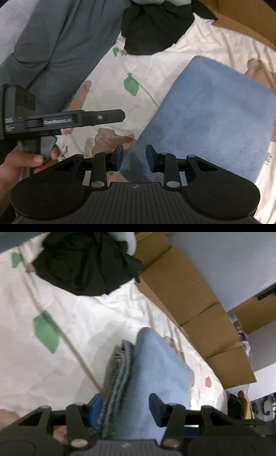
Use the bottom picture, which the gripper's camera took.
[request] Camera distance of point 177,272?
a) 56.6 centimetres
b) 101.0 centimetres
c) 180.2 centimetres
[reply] a
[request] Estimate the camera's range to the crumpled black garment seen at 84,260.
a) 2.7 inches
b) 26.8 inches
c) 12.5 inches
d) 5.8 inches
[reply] c
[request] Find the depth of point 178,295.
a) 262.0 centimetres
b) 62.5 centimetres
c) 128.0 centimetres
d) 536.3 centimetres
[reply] b
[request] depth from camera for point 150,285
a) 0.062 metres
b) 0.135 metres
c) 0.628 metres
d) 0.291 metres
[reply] c
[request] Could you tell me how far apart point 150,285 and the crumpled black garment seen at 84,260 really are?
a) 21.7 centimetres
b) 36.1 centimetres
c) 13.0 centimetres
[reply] b
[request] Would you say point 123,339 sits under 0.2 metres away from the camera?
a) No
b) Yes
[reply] a
